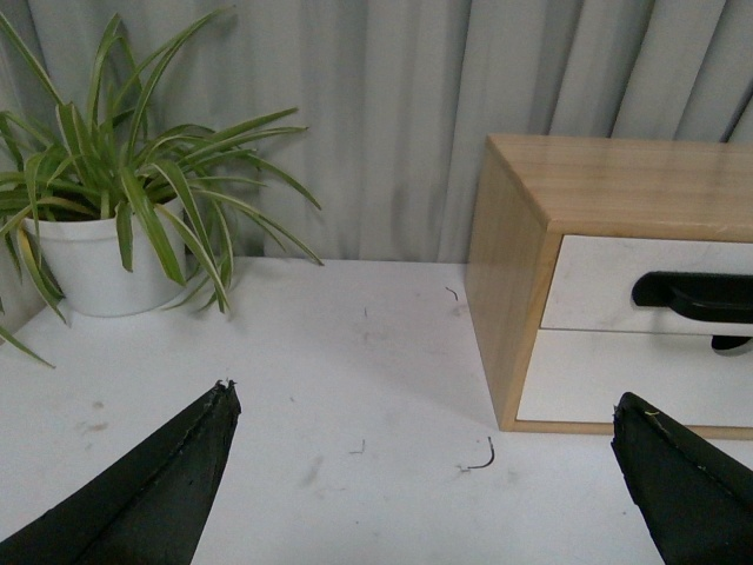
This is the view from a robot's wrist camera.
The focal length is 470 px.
**In which lateral direction, left or right, does the drawer at <597, 271> sit relative to the gripper?**
right

**Tell me the along-axis distance from the gripper's tips to the handle. (in millimeters) Digits only.**
201

**Is the handle leftwards compared to the claw?**
No.

**how far ahead of the gripper tips is the drawer at <597, 271> along its axis
(in millimeters) Digits only.**
221

